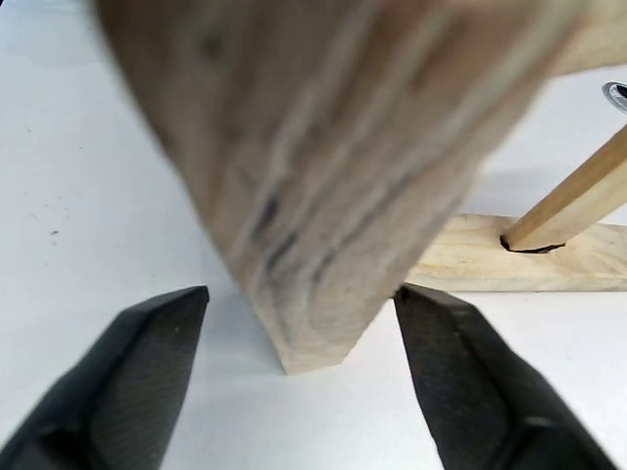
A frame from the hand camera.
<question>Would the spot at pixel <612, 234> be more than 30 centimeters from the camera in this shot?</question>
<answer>nope</answer>
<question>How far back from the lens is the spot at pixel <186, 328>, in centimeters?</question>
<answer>8.6 centimeters</answer>
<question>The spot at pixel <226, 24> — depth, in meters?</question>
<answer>0.038 meters</answer>
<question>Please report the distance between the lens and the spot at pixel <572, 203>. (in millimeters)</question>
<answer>139 millimeters</answer>
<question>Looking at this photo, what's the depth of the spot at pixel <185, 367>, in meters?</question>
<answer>0.086 meters</answer>
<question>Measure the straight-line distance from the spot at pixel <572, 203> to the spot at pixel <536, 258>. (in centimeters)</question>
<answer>4.0 centimeters</answer>
